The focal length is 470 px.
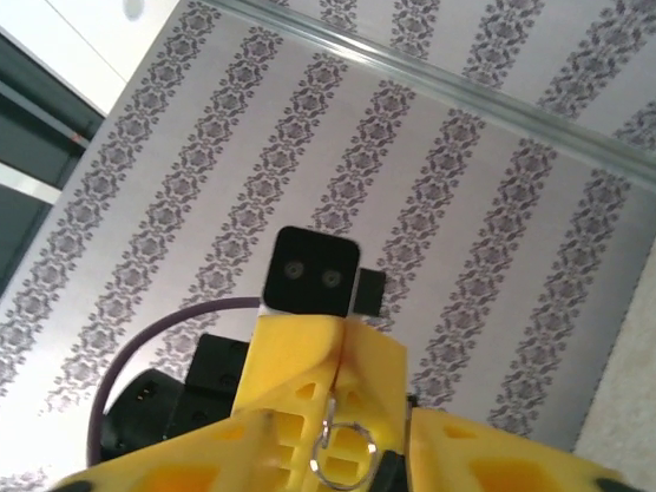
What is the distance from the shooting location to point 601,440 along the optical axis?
58.4cm

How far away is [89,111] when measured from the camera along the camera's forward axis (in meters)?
2.938

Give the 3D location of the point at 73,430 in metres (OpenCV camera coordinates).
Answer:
(-0.427, 0.309, 0.777)

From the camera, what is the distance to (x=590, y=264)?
29.86 inches

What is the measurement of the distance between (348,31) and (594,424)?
75.0cm

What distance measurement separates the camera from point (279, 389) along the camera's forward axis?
0.397 ft

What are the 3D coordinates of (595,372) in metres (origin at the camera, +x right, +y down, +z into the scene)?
(0.429, 0.203, 0.724)

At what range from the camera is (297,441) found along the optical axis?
0.128 meters

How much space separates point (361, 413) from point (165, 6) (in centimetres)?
269.0

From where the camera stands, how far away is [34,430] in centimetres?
78.1

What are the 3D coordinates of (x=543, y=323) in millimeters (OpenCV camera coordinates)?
(354, 128, 747)

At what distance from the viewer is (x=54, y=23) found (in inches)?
82.35

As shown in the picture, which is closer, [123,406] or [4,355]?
[123,406]

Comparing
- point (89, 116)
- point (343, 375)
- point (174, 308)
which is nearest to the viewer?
point (343, 375)

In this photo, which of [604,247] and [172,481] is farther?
[604,247]

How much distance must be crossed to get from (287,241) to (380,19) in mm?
679

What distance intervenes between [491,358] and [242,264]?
0.446 m

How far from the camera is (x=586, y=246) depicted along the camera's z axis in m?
0.765

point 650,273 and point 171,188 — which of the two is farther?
point 171,188

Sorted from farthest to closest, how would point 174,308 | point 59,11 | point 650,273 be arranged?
point 59,11 > point 174,308 > point 650,273

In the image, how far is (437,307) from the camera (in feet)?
2.522

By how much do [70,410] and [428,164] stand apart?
2.443 feet
